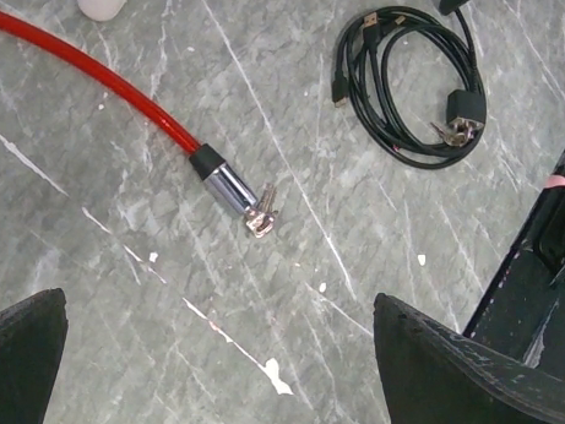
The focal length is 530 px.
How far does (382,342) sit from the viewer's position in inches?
5.44

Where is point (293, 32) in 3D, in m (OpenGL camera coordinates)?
(0.009, 0.163, -0.492)

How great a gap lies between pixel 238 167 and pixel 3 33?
0.203 m

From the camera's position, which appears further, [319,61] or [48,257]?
[319,61]

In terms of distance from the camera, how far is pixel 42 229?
0.361m

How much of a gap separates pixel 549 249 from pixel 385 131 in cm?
21.5

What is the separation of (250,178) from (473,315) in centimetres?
25.2

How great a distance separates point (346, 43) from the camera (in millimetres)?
506

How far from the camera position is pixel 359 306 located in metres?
0.453

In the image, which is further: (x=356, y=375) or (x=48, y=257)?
(x=356, y=375)

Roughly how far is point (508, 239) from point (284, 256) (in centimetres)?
24.5

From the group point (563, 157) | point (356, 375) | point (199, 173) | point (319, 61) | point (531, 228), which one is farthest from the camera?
point (563, 157)

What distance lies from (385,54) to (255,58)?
4.87 inches

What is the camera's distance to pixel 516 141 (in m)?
0.578

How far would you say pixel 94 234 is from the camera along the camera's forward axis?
0.376 metres

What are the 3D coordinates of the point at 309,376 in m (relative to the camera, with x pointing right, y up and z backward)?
(0.021, -0.132, -0.419)

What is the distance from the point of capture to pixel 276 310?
421 millimetres

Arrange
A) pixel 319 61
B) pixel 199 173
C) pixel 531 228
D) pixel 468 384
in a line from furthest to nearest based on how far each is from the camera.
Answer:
pixel 531 228, pixel 319 61, pixel 199 173, pixel 468 384

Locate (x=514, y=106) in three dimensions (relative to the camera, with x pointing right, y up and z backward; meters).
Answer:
(0.245, 0.112, -0.589)

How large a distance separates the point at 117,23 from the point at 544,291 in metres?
0.470

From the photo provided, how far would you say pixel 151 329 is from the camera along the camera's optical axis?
376 mm

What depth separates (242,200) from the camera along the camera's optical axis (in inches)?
16.10

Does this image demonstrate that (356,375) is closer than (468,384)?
No
